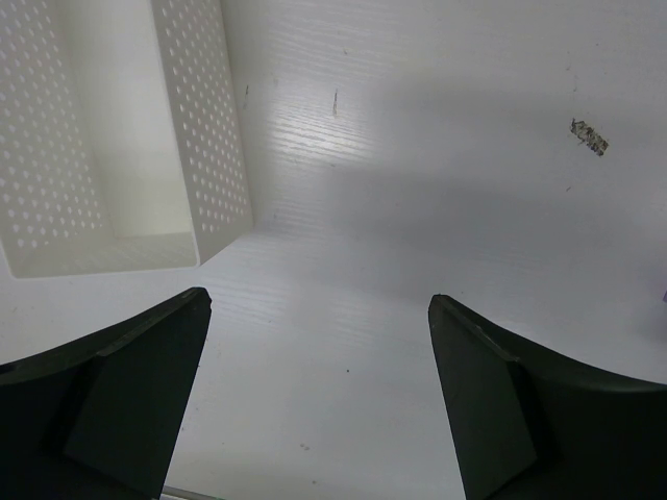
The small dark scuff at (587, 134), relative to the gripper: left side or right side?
Right.

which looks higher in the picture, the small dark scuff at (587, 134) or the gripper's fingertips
The small dark scuff at (587, 134).

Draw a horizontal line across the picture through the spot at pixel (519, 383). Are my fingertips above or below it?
Above.

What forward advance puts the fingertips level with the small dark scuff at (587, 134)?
0.157 m.

